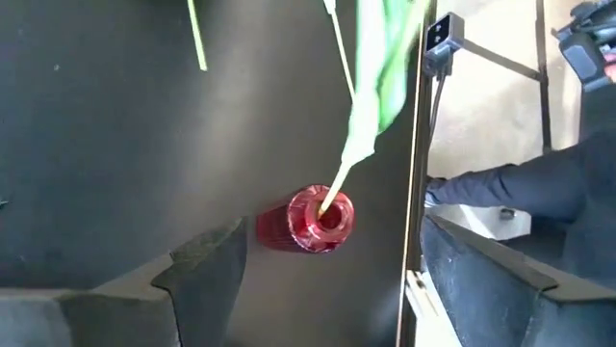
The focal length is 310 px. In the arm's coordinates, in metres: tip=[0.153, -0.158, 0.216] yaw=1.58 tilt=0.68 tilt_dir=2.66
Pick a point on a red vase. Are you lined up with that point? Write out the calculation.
Red vase: pixel (292, 230)
Going straight down, the gripper lands at: (241, 244)
Error right in the picture ≈ 0.018 m
Error up in the picture ≈ 0.007 m
Picture right, in the arm's axes = (cos(yaw), sin(yaw)) = (cos(1.58), sin(1.58)) = (-0.009, 1.000)
Picture up, in the arm's axes = (-sin(yaw), cos(yaw)) = (-1.000, -0.009)
Move = error right × picture right + error up × picture up = 0.018 × (-0.009, 1.000) + 0.007 × (-1.000, -0.009) = (-0.007, 0.018) m
Target = tip + move = (0.153, -0.158) + (-0.007, 0.018) = (0.146, -0.140) m
Length of the move = √((-0.007)² + 0.018²) = 0.019 m
Lined up (within 0.02 m)? 0.019 < 0.02, so yes
